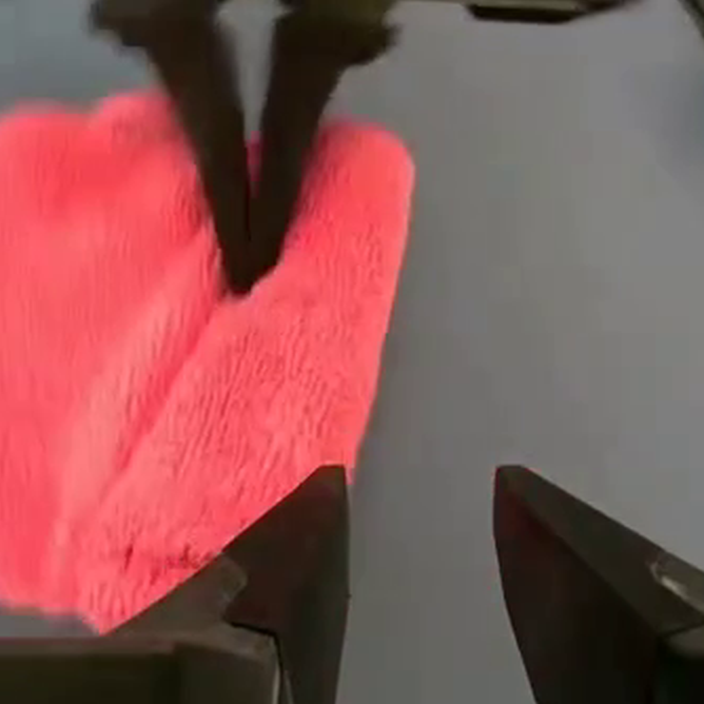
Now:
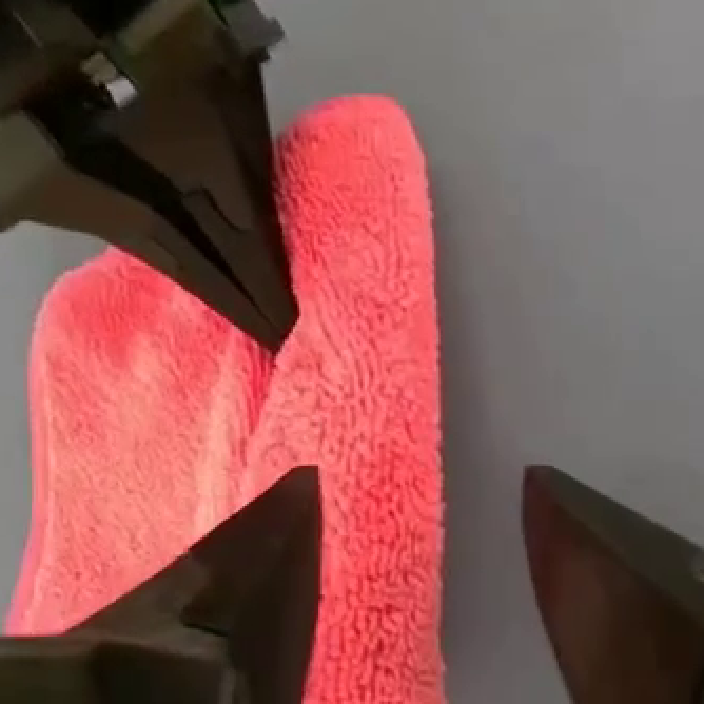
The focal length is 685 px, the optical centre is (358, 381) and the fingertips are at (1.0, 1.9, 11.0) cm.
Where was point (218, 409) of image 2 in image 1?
[157, 301]
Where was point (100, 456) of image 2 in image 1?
out of view
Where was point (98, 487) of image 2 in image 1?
out of view
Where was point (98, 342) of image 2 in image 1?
[44, 185]
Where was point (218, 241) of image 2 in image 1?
[252, 170]
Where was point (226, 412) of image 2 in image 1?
[167, 307]
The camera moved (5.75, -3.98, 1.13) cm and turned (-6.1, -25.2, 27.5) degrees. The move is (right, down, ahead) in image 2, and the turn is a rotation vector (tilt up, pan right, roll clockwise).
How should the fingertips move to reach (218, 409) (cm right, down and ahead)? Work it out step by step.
In image 1: (157, 301)
Lens distortion: small
Corrected for the turn = (157, 301) rotated by (6.1, 25.2, -27.5) degrees = (422, 261)
Disparity in x = 422 - 218 = 204 px
Pixels from centre = 422 - 358 = 64 px
Depth = (focal length * move right - pixels from centre * move ahead) / disparity = (685 * 5.75 - 64 * 1.13) / 204 = (3938.75 - 72.32) / 204 = 3866.43 / 204 = 19.0 cm
Right of the camera = (x - centre x) * depth / focal length = (218 - 358) * 19.0 / 685 = -3.9 cm
Down from the camera = (y - centre y) * depth / focal length = (409 - 381) * 19.0 / 685 = 0.8 cm
Offset = (right, down, depth) - fingertips = (-3.9, 0.8, 19.0) - (1.0, 1.9, 11.0) = (-4.9, -1.1, 8.0) cm
Between the fingers? no
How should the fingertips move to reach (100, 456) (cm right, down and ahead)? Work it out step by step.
In image 1: out of view, so can't triangulate
Depth by eye ~ 20.1 cm
Right of the camera = (x - centre x) * depth / focal length = (100 - 358) * 20.1 / 685 = -7.6 cm
Down from the camera = (y - centre y) * depth / focal length = (456 - 381) * 20.1 / 685 = 2.2 cm
Offset = (right, down, depth) - fingertips = (-7.6, 2.2, 20.1) - (1.0, 1.9, 11.0) = (-8.6, 0.3, 9.1) cm
Between the fingers? no
